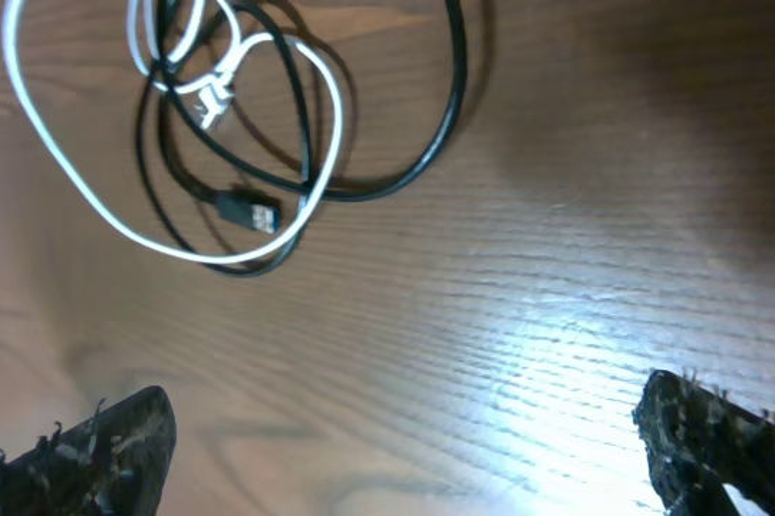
**Would the hand remain short of the plug @ (246,207) following a 6.6 cm forward move along its axis?**
Yes.

**What's the left-right separation from the fingertips to the plug @ (246,207) in centimetres? No need to be exact.**
Left: 7 cm.

